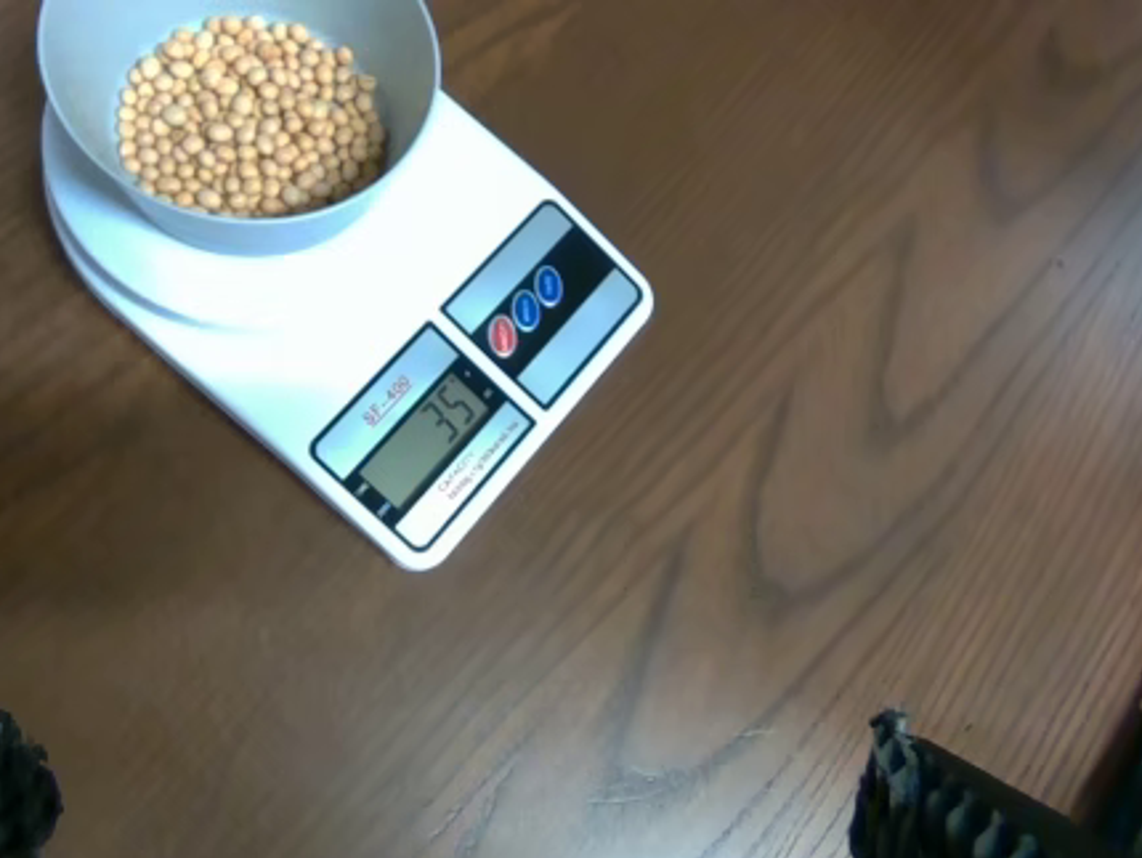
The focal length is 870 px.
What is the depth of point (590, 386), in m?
0.348
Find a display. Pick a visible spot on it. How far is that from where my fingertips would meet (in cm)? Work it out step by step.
Where the fingertips would meet: pixel (451, 784), depth: about 9.5 cm
Display: pixel (450, 413), depth: about 31.5 cm
Forward = object depth - fingertip depth = 31.5 - 9.5 = 22.0 cm
Right of the fingertips: about -0.3 cm
Down from the fingertips: about -5.8 cm
Straight-line distance = sqrt(forward^2 + right^2 + down^2) = sqrt(22.0^2 + (-0.3)^2 + (-5.8)^2) = 22.8 cm
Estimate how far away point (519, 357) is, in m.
0.326
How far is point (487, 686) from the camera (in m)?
0.313
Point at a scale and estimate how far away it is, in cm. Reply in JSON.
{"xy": [397, 349], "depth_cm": 31.3}
